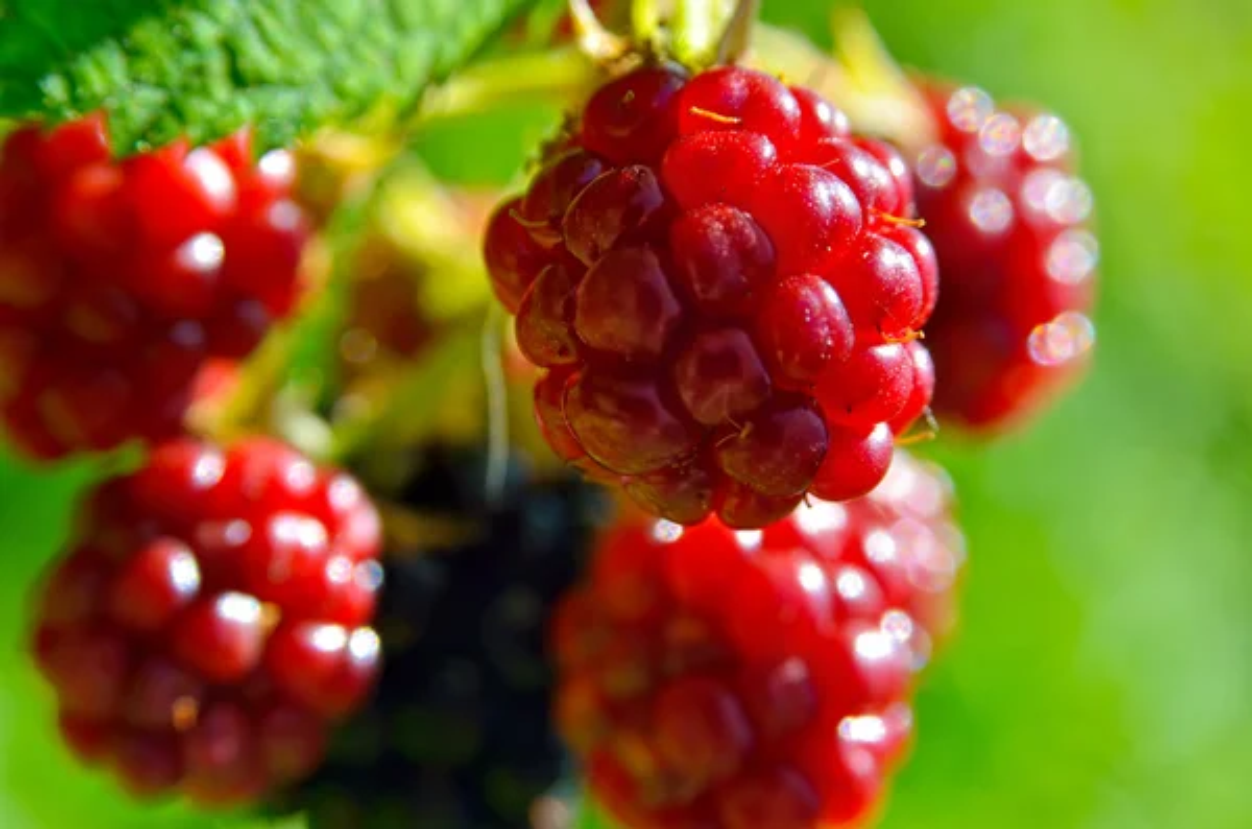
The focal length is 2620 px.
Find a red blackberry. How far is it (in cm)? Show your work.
Position in the image: (718, 295)
Endpoints: (614, 82), (819, 495)
Apparent size = √((819 − 614)² + (495 − 82)²) = 461 px
Physical size ≈ 2.0 cm
Distance from the camera = focal length × physical size ÷ apparent size = 2620 × 2.0 ÷ 461 = 11.4 cm
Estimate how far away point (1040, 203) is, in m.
0.157
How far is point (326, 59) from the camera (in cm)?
12.8
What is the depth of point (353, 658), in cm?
14.6
